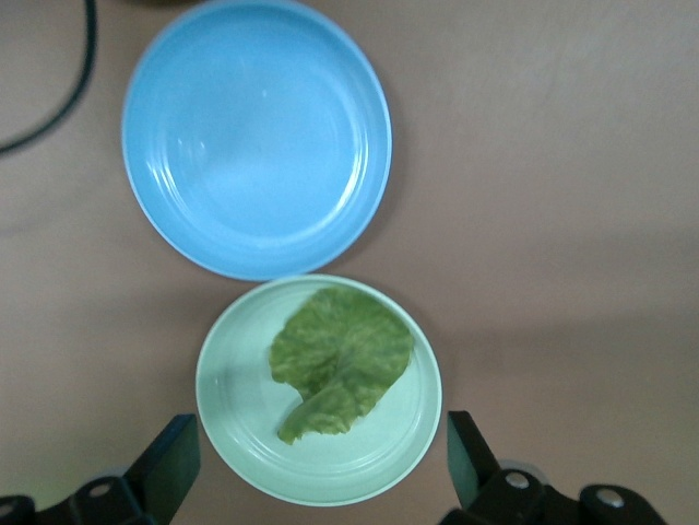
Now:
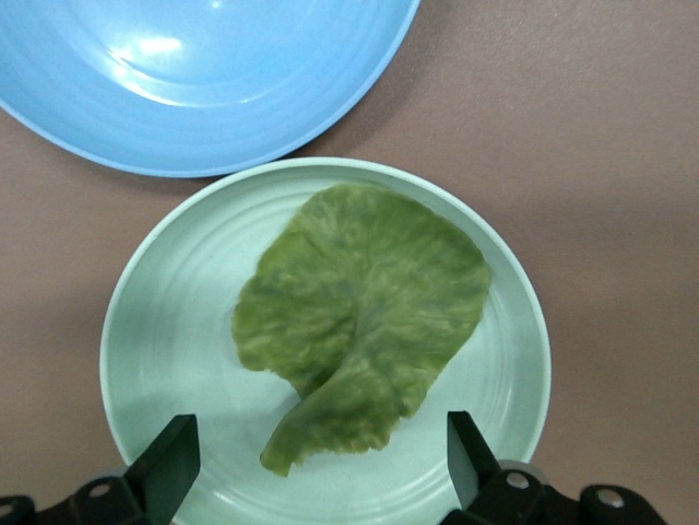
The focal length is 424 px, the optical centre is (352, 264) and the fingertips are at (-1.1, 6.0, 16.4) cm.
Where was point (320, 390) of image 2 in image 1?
[314, 397]
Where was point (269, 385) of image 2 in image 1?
[286, 391]
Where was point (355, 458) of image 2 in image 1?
[331, 438]
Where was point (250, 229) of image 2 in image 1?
[282, 304]
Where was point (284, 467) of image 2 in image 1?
[290, 439]
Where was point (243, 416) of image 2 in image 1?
[269, 407]
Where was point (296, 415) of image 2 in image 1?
[300, 409]
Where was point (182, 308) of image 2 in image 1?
[241, 344]
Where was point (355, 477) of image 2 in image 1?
[331, 449]
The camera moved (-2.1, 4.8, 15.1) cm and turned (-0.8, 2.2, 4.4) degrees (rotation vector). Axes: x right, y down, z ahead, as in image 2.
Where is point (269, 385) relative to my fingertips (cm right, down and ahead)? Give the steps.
Match in image 1: (286, 391)
Lens distortion: small
With the camera's turn undone = (286, 391) rotated by (0.8, -2.2, -4.4) degrees = (279, 391)
Shift in x = 279 − 269 = 10 px
Pixels from centre = 279 − 352 = -73 px
Depth = (focal length × move right − pixels from centre × move ahead) ÷ shift = (424 × (-2.1) − (-73) × 15.1) ÷ 10 = (-890.4 − (-1102.3)) ÷ 10 = 211.9 ÷ 10 = 21.2 cm
Right of the camera = (x − centre x) × depth ÷ focal length = (269 − 352) × 21.2 ÷ 424 = -4.1 cm
Down from the camera = (y − centre y) × depth ÷ focal length = (385 − 264) × 21.2 ÷ 424 = 6.0 cm
Offset = (right, down, depth) − fingertips = (-4.1, 6.0, 21.2) − (-1.1, 6.0, 16.4) = (-3.0, 0.0, 4.8) cm
Between the fingers? no
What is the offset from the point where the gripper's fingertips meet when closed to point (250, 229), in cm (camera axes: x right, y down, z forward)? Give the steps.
Match in image 1: (282, 304)
Lens distortion: small
With the camera's turn undone = (282, 304) rotated by (0.8, -2.2, -4.4) degrees = (268, 304)
Shift in y = 304 − 229 = 75 px
Pixels from centre = 304 − 264 = 40 px
Depth = (focal length × move down − pixels from centre × move ahead) ÷ shift = (424 × 4.8 − 40 × 15.1) ÷ 75 = (2035.2 − 604) ÷ 75 = 1431.2 ÷ 75 = 19.1 cm
Right of the camera = (x − centre x) × depth ÷ focal length = (250 − 352) × 19.1 ÷ 424 = -4.6 cm
Down from the camera = (y − centre y) × depth ÷ focal length = (229 − 264) × 19.1 ÷ 424 = -1.6 cm
Offset = (right, down, depth) − fingertips = (-4.6, -1.6, 19.1) − (-1.1, 6.0, 16.4) = (-3.5, -7.6, 2.7) cm
Between the fingers? no
